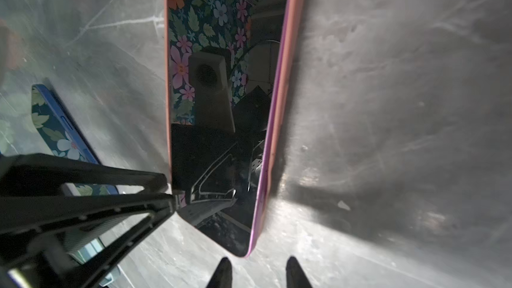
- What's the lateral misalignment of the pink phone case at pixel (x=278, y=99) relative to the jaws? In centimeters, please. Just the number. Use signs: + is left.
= -1.2
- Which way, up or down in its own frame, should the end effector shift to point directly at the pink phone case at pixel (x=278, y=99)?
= up
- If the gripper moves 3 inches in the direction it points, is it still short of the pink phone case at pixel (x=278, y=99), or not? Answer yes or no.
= No
